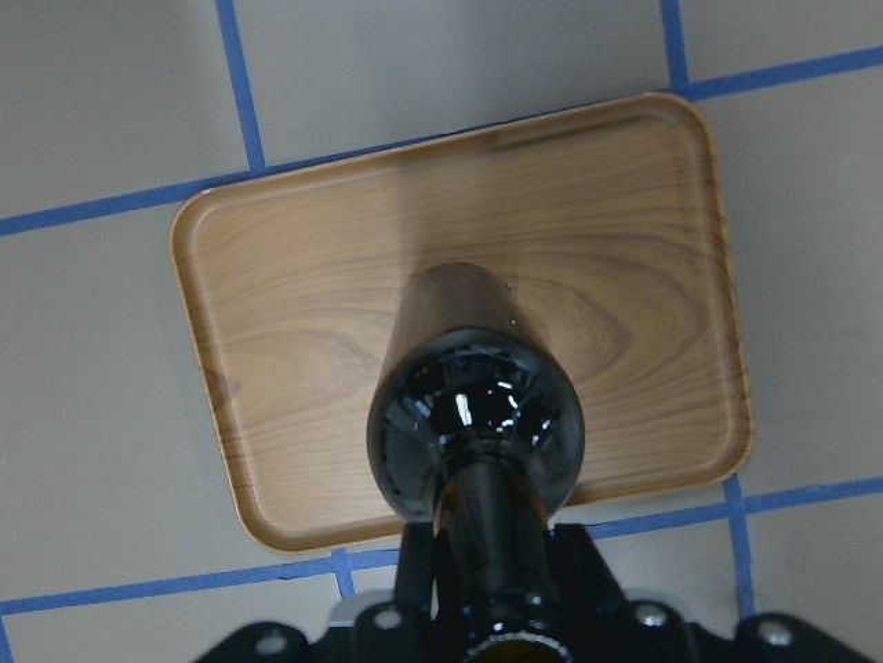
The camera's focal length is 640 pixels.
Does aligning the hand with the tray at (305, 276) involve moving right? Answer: no
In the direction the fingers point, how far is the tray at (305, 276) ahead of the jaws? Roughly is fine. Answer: 22 cm
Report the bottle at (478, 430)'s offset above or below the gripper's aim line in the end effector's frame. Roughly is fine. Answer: 3 cm up
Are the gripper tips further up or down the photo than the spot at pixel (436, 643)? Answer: up
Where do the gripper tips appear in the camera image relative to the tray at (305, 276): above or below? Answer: below
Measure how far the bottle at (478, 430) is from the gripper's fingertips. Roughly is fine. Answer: 4 cm
